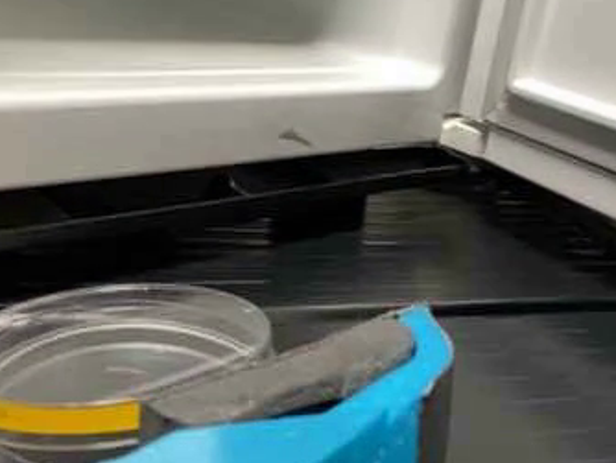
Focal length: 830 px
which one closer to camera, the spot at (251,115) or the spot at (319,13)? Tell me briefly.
I'd say the spot at (251,115).
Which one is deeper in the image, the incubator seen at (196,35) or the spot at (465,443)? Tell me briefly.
My answer is the incubator seen at (196,35).
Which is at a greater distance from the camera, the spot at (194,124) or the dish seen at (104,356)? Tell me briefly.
The spot at (194,124) is the more distant one.
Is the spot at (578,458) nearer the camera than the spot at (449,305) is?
Yes.
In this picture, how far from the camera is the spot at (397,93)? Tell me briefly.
It's 44.2 cm away.
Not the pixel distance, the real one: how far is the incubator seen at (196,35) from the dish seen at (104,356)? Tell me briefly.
Best guess: 27.2 cm.
